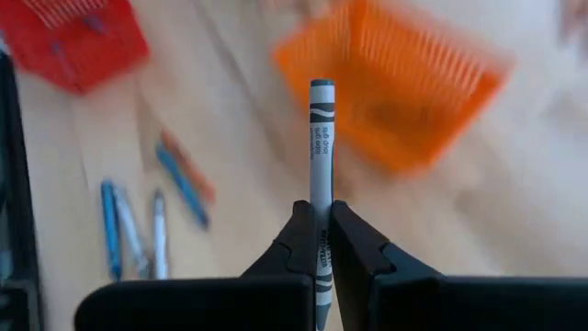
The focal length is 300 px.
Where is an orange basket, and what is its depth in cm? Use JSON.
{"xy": [417, 78], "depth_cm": 27.3}
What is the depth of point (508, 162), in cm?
24.7
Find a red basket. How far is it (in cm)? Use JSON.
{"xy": [96, 44], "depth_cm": 27.8}
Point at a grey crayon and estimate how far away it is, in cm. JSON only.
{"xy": [322, 85], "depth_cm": 9.9}
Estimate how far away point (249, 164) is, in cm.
26.6
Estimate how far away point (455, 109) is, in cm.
25.7
